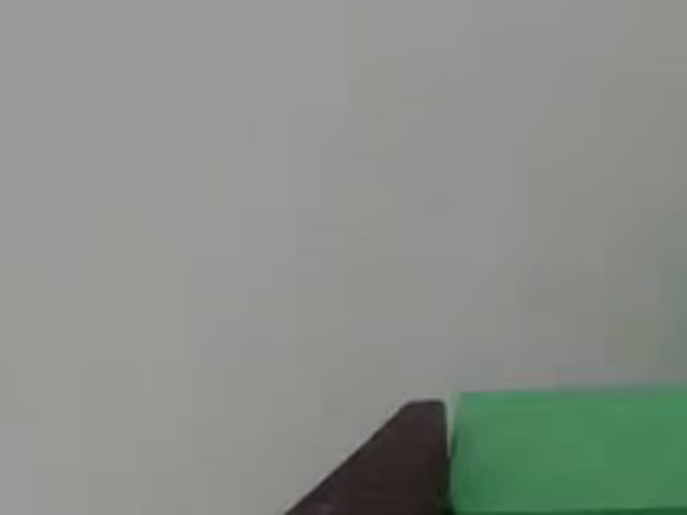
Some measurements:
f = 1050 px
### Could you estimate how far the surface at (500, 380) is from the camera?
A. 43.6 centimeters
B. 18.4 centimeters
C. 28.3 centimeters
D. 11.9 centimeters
B

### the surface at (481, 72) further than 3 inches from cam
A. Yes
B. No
A

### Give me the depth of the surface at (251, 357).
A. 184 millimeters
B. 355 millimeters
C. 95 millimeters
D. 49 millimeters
A

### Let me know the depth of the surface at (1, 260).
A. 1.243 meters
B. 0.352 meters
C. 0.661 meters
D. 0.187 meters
D

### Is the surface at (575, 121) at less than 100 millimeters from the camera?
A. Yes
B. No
B

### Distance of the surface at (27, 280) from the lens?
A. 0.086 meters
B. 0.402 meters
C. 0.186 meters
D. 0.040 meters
C

